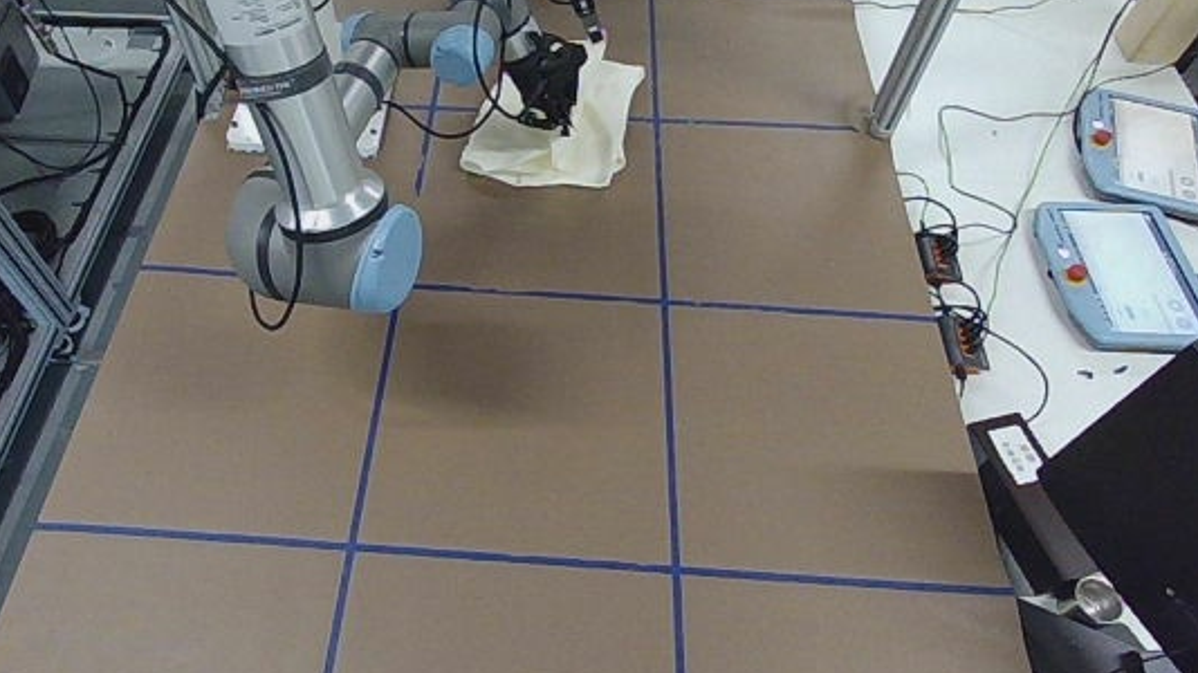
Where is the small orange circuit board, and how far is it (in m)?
(938, 252), 1.380 m
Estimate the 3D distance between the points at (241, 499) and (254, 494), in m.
0.02
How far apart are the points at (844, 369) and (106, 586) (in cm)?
101.0
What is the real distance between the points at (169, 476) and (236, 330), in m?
0.23
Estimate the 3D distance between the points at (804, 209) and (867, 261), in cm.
13.2
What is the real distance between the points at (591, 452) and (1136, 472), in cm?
59.7
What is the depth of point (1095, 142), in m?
1.53
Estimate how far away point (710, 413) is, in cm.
112.7
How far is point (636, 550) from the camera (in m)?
1.02
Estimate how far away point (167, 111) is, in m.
2.65
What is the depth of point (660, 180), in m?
1.38
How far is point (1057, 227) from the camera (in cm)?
142.0
